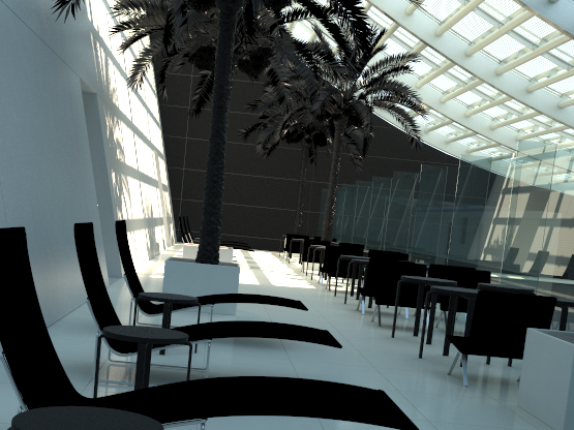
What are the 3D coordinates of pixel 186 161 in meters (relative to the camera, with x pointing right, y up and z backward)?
(-4.08, 2.12, -36.93)

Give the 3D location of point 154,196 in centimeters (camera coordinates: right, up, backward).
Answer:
(-400, 53, -2733)

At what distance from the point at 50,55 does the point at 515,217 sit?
251 inches

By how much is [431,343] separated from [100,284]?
203 inches

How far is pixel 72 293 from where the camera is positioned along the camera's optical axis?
425 inches

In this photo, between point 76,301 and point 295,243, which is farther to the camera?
point 295,243

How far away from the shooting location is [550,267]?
38.7 ft

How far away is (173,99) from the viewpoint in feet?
121

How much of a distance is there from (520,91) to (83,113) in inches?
570

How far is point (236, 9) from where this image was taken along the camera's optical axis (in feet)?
40.9

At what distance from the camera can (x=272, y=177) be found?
37.2 metres

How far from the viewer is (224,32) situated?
12.4 meters

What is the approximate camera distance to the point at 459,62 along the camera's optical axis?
979 inches

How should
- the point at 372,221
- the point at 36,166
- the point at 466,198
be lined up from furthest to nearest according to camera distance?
the point at 372,221 → the point at 466,198 → the point at 36,166

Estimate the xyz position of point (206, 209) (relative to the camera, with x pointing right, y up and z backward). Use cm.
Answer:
(-111, 7, -1243)

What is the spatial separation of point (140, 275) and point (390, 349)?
27.0ft

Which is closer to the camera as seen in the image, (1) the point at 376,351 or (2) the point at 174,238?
(1) the point at 376,351

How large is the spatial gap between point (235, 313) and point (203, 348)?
322cm

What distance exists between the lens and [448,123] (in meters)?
33.4

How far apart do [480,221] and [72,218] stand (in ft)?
22.4

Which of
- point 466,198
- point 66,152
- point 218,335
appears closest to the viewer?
point 218,335

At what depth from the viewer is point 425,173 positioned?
1782 centimetres

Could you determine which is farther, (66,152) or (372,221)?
(372,221)
